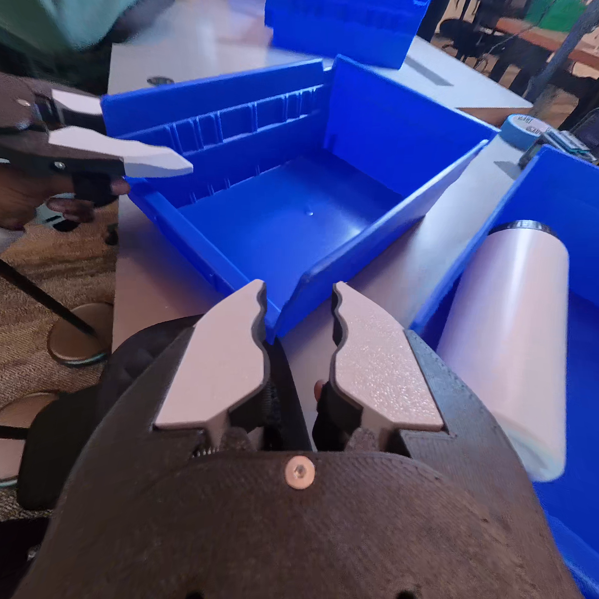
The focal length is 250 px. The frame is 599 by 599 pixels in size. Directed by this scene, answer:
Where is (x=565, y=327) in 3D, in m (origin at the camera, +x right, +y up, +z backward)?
(0.185, -0.019, -0.175)

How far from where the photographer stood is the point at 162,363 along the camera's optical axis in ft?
0.257

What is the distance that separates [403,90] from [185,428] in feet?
1.163

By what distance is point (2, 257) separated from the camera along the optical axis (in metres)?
1.026

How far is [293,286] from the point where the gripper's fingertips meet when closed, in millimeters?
93

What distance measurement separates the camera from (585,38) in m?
1.255

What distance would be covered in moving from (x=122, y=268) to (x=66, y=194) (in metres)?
0.074

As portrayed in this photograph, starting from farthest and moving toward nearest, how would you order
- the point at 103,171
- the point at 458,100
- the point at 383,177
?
the point at 458,100, the point at 383,177, the point at 103,171

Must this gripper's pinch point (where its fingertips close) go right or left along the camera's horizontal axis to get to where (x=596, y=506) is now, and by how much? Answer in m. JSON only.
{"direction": "right", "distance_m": 0.208}

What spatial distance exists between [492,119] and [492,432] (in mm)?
670

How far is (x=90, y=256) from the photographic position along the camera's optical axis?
107.9 cm

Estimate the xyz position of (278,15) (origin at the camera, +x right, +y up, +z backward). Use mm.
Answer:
(-40, 527, -466)

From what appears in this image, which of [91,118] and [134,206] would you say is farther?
[134,206]

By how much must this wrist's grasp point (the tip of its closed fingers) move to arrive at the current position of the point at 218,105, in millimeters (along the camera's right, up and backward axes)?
(-74, 172, -89)

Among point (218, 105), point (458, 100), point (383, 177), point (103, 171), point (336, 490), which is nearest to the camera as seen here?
point (336, 490)

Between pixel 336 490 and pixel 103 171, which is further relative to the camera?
pixel 103 171

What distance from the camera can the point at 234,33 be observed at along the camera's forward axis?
1.700ft

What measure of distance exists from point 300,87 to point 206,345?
32.1cm

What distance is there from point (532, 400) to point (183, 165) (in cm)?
29.5

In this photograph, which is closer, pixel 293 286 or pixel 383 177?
pixel 293 286

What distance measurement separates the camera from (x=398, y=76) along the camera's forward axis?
0.506 metres

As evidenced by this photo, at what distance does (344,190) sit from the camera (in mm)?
324

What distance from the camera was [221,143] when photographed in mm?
256

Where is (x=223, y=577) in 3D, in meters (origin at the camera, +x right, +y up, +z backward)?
(-0.012, -0.042, -0.038)

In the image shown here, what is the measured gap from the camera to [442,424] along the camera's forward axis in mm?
63

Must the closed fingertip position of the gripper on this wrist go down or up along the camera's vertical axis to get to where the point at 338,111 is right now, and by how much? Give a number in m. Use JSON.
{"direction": "up", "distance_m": 0.234}

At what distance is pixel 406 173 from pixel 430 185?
145 millimetres
